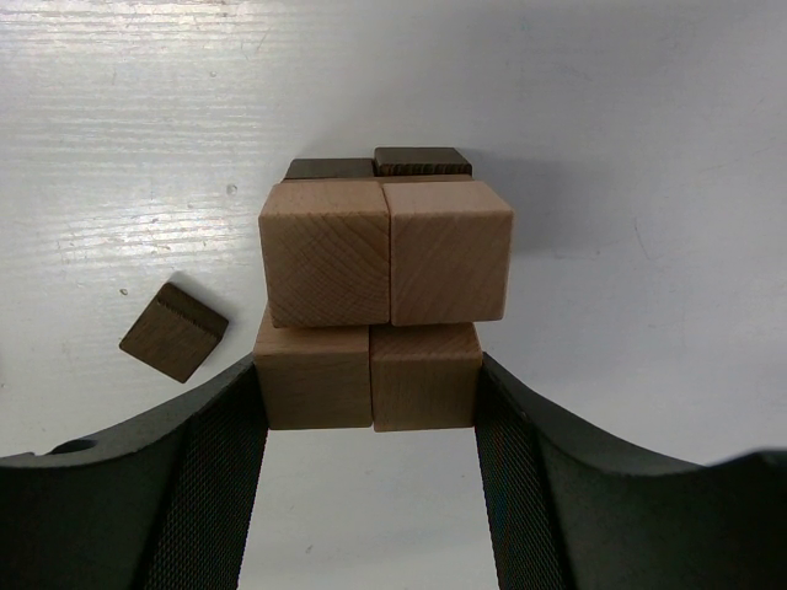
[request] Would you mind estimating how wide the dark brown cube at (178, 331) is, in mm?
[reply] In reality, the dark brown cube at (178, 331) is 29 mm wide.
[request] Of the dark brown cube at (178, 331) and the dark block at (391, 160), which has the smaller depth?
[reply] Comparing the dark brown cube at (178, 331) with the dark block at (391, 160), the nearer to the camera is the dark block.
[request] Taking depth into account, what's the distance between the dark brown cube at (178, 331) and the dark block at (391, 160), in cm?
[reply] Measured in 3D, the distance from the dark brown cube at (178, 331) to the dark block at (391, 160) is 10.6 cm.
